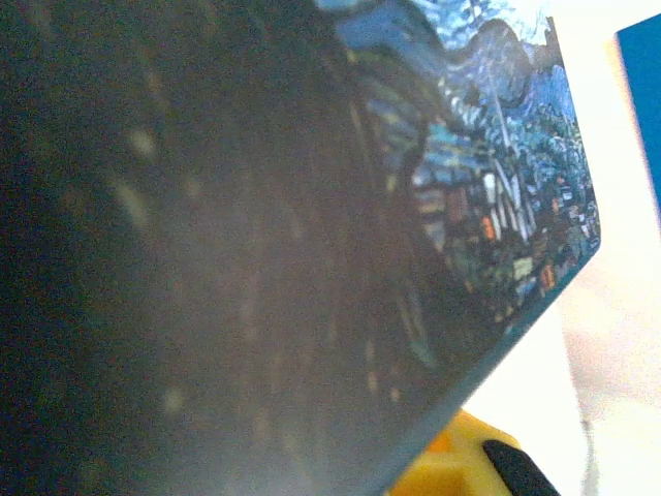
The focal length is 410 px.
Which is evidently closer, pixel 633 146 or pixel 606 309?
pixel 633 146

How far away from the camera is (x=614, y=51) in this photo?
1.639 ft

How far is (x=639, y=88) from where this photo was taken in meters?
0.490

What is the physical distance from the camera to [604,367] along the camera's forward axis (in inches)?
21.25

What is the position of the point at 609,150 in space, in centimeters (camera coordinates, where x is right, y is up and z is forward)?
(35.4, 12.1, 51.2)

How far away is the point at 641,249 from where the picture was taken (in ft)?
1.654

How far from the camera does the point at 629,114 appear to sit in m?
0.497

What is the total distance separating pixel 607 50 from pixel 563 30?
0.061m

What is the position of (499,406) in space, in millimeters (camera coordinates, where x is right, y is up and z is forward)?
(114, -109, 274)

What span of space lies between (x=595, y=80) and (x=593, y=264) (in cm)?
23.7

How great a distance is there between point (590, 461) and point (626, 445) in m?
0.078

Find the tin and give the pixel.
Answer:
(464, 207)

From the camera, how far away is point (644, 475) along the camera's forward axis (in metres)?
0.532

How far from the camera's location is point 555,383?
42.1 centimetres

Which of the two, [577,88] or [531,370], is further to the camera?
[577,88]

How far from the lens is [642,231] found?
19.75 inches

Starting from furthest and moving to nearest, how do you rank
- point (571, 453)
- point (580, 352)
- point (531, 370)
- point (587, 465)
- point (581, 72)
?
point (580, 352) → point (581, 72) → point (587, 465) → point (571, 453) → point (531, 370)

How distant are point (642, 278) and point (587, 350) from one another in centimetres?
11.9
